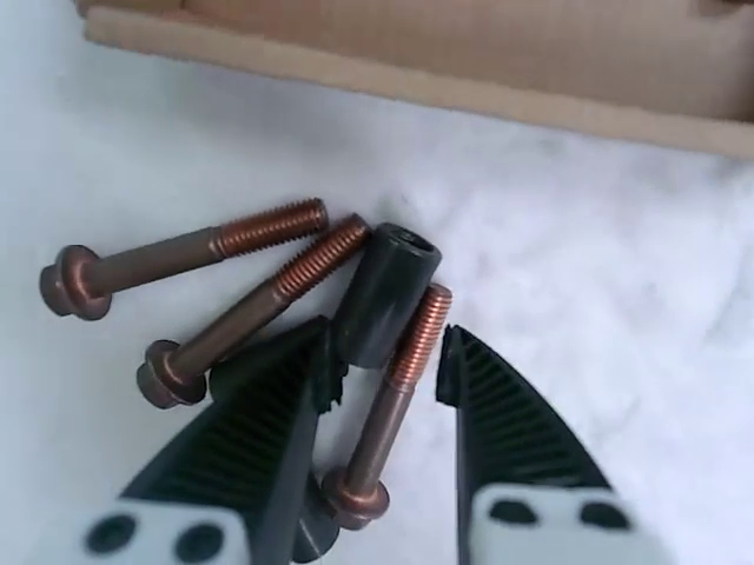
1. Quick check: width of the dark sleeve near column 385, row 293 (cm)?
Looks like 1.8 centimeters.
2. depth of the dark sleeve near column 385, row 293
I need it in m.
Roughly 0.130 meters.
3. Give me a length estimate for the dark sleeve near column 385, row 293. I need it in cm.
Approximately 3.7 centimeters.
